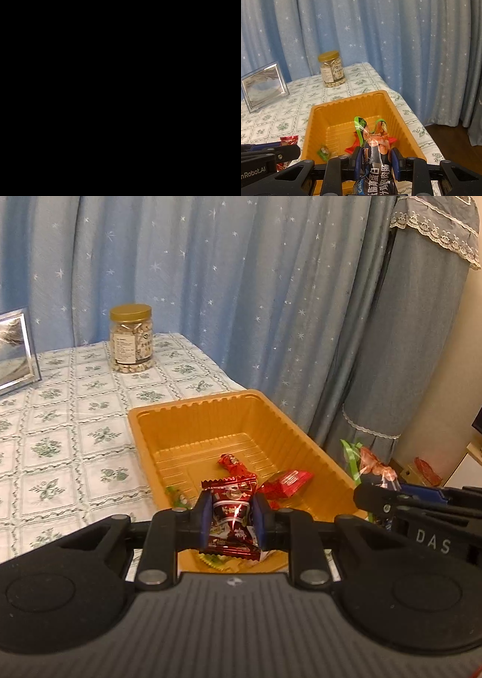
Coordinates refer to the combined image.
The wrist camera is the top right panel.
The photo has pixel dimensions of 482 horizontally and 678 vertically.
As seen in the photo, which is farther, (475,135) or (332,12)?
(475,135)

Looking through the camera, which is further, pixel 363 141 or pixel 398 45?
pixel 398 45

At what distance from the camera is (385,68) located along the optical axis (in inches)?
41.24

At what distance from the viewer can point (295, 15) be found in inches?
28.77

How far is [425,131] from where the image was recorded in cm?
36.3

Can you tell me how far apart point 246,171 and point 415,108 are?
1.15 m

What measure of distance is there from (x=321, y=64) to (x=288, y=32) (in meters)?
0.34

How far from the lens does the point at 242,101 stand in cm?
76.3

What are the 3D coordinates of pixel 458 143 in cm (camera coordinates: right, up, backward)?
(84.5, -38.4, -117.3)

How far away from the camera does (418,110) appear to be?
3.724 feet

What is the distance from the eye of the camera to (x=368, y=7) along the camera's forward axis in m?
0.83

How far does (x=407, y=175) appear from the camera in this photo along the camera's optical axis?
8.9 centimetres

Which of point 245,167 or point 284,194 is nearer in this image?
point 284,194

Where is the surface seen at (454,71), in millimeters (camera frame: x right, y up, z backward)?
(728, 225, -1102)

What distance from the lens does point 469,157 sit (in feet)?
3.35

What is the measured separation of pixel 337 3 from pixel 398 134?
77.5 cm

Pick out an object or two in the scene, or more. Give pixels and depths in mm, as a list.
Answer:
- nut jar (332, 70): 651 mm
- floral tablecloth (296, 101): 631 mm
- black snack pouch (374, 169): 113 mm

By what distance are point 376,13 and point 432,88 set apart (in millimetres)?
737
